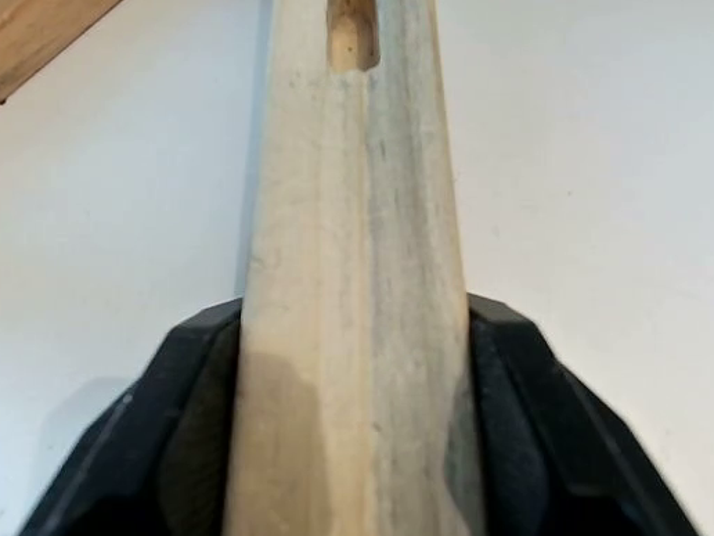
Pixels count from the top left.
Find the distance between pixel [310, 400] and the camera.
73 millimetres
Depth reading at pixel [497, 251]?
114 millimetres
What's the z-distance of pixel [359, 363] from the camera?
76 millimetres
how far pixel [497, 251] from pixel [310, 400]
68 millimetres
Could you estimate how far pixel [406, 457] is from the camera?
68 millimetres
